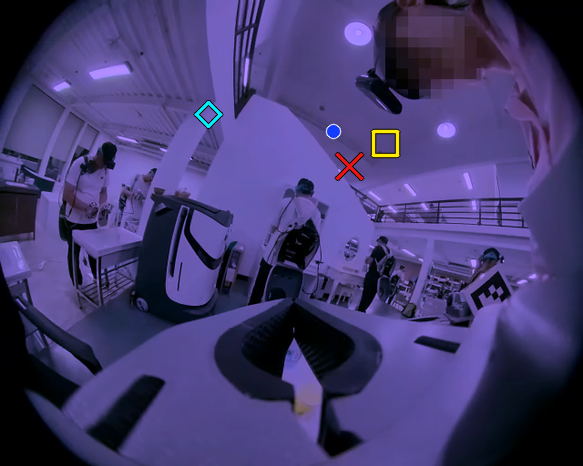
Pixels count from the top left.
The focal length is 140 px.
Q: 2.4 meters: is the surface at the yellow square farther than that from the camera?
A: yes
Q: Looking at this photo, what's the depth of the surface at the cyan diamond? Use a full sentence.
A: Seen from the camera, the surface at the cyan diamond lies at a depth of 1.20 meters.
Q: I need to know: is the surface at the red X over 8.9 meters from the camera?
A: no
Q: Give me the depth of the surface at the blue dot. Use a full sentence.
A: Measured from the camera, the surface at the blue dot is 4.96 meters away.
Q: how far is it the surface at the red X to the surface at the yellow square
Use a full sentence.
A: The surface at the yellow square lies at a distance from the surface at the red X of about 2.33 meters.
